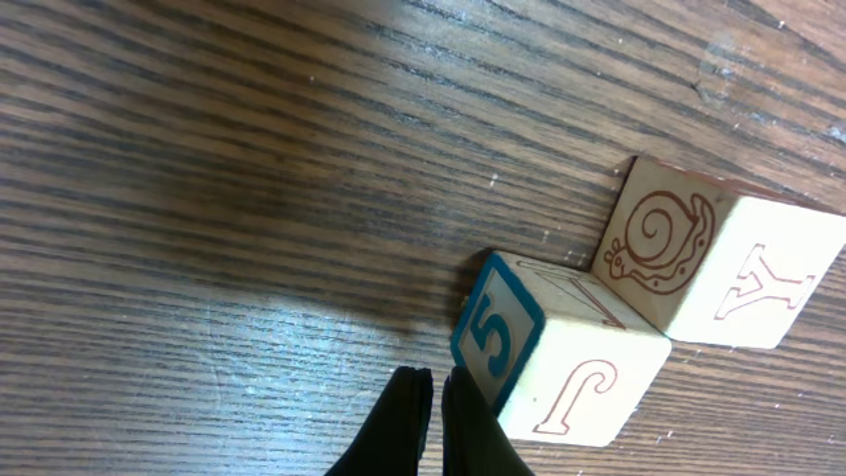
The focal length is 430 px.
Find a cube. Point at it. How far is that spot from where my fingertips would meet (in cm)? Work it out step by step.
Where the fingertips would meet: pixel (420, 391), depth ≈ 9.5 cm
Cube: pixel (562, 355), depth ≈ 7.9 cm
Ahead = object depth - fingertip depth = 7.9 - 9.5 = -1.6 cm
Right of the fingertips ≈ 2.6 cm
Down from the fingertips ≈ -1.2 cm
Total distance = sqrt(ahead^2 + right^2 + down^2) = sqrt((-1.6)^2 + 2.6^2 + (-1.2)^2) = 3.3 cm
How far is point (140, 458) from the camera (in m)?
0.106
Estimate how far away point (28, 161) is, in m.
0.076
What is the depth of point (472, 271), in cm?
10.4
